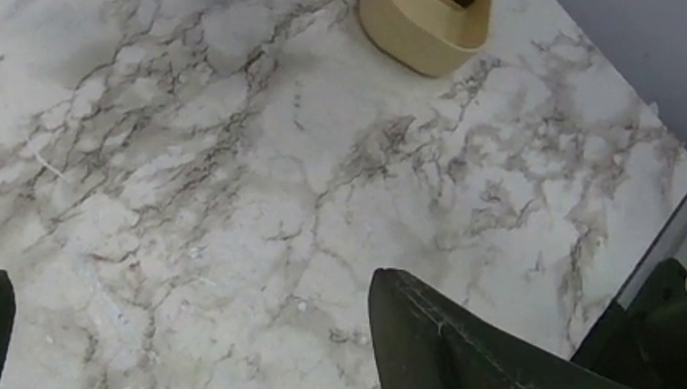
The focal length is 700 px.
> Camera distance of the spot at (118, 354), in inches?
13.8 in.
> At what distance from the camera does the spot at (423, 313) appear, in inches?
4.7 in.
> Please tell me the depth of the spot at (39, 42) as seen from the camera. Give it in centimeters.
40.4 cm.
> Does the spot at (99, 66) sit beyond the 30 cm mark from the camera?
Yes.
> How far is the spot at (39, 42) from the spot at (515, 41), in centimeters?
44.7 cm.
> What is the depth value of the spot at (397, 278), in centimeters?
14.0 cm.
